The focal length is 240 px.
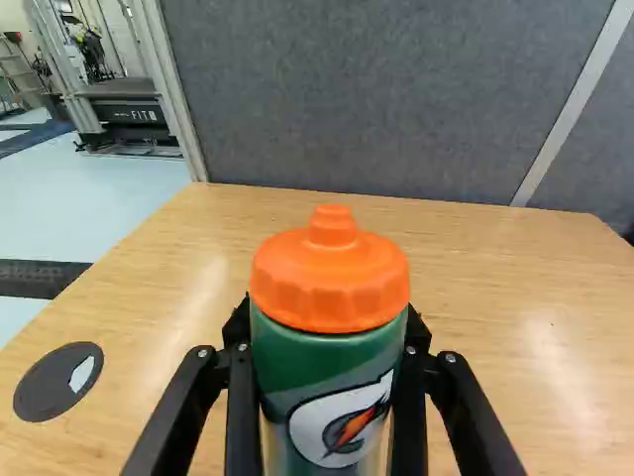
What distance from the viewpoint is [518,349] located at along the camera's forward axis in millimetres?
302

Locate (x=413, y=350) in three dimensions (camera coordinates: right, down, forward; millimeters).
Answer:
(47, 54, 125)

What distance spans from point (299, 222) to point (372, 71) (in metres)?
0.34

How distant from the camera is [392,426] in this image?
90 mm

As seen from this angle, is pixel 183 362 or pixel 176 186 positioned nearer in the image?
pixel 183 362

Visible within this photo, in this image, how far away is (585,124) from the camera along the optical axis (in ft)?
1.55

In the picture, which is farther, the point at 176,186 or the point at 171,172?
the point at 171,172

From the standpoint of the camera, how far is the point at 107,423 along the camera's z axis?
0.762 feet

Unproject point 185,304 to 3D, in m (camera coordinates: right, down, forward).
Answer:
(-0.205, 0.084, 0.346)

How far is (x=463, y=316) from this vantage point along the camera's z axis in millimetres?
340

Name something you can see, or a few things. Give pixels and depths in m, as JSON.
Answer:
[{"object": "round black inset", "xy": [58, 381], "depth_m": 0.258}]

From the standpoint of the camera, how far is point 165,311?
0.34 m

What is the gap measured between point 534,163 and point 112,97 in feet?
11.11

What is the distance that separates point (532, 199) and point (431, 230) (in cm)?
33.3

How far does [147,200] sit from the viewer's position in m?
1.93

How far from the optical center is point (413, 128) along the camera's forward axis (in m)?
0.53

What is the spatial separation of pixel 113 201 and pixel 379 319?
256.5cm

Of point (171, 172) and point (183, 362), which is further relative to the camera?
point (171, 172)
